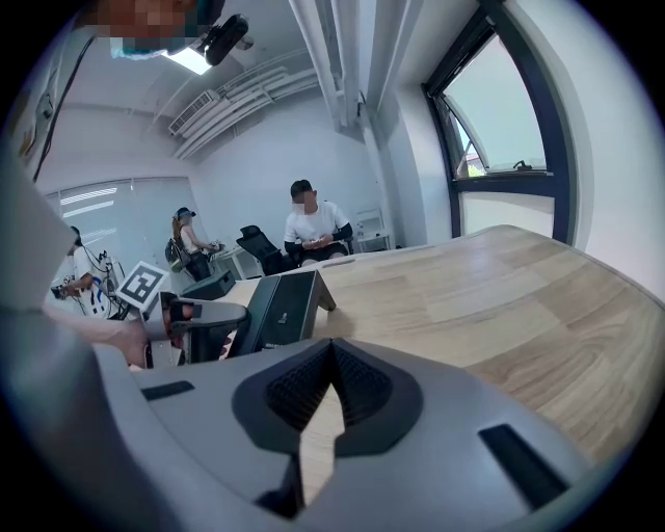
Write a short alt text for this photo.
A fisheye view from a gripper over a wooden table in a white room, with several people in the background.
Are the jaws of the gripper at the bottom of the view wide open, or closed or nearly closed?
Closed or nearly closed
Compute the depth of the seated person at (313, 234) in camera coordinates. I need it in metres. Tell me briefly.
Roughly 1.34 m from the viewpoint.
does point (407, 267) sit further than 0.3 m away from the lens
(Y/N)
Y
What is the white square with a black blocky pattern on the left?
It is a fiducial marker, the kind of printed tag used for tracking.
